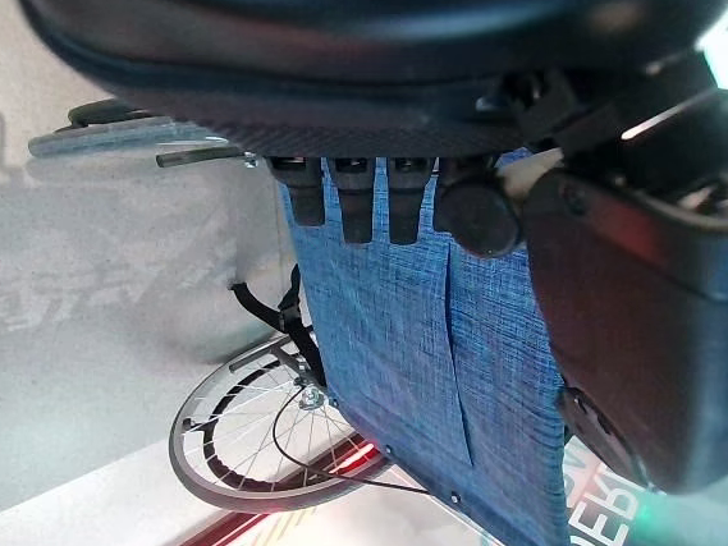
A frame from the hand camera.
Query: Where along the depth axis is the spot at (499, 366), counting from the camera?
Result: Around 314 millimeters
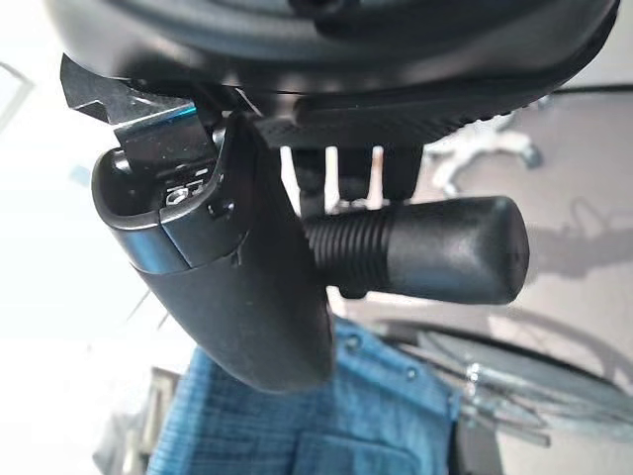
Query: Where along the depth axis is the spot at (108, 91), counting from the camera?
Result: Around 52 millimeters
